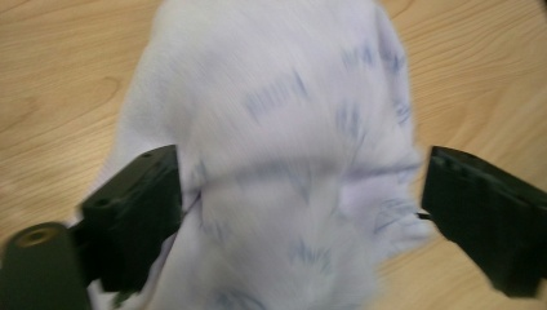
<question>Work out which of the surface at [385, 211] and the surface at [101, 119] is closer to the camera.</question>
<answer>the surface at [101, 119]</answer>
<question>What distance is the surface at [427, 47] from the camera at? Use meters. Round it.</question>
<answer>0.23 meters</answer>
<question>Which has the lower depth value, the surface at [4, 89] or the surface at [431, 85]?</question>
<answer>the surface at [4, 89]</answer>
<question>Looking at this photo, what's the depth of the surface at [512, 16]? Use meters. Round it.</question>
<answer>0.26 meters</answer>
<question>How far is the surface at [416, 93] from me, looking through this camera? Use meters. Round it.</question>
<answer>0.21 meters</answer>
